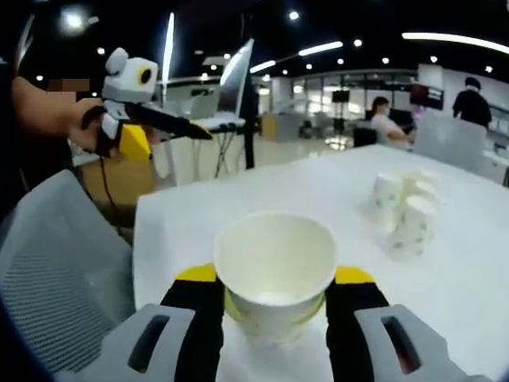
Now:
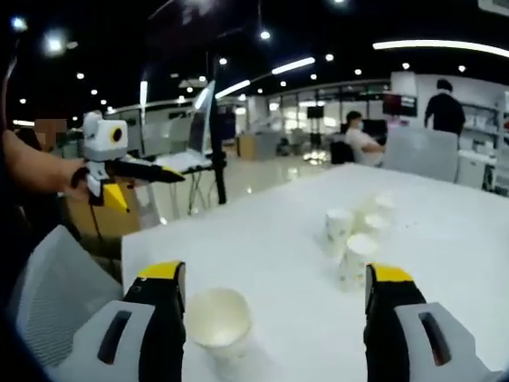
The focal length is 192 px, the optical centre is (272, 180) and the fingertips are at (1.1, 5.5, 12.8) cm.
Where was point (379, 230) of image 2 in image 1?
[433, 195]
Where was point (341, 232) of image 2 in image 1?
[391, 197]
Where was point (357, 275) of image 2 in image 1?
[416, 239]
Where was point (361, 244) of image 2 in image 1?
[422, 204]
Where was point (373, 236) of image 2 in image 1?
[430, 200]
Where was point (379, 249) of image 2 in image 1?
[436, 213]
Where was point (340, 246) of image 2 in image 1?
[389, 212]
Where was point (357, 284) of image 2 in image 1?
[415, 251]
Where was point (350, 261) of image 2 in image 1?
[408, 224]
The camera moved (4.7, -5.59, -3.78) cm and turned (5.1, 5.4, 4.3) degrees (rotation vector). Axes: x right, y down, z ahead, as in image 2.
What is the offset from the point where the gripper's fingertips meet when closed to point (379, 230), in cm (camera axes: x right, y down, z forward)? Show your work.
In image 1: (433, 195)
Lens distortion: too large to triangulate
Depth by eye ≈ 27.7 cm
Right of the camera ≈ 17.7 cm
Down from the camera ≈ 8.2 cm
Offset = (right, down, depth) − fingertips = (17.7, 8.2, 27.7) − (1.1, 5.5, 12.8) = (16.6, 2.7, 14.9) cm
If I closed now, would that point be between the fingertips? no
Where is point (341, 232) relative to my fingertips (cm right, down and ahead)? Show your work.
In image 1: (391, 197)
Lens distortion: too large to triangulate
Depth by eye ≈ 32.7 cm
Right of the camera ≈ 12.7 cm
Down from the camera ≈ 9.5 cm
Offset = (right, down, depth) − fingertips = (12.7, 9.5, 32.7) − (1.1, 5.5, 12.8) = (11.6, 4.0, 19.9) cm
If I closed now, would that point be between the fingertips? no
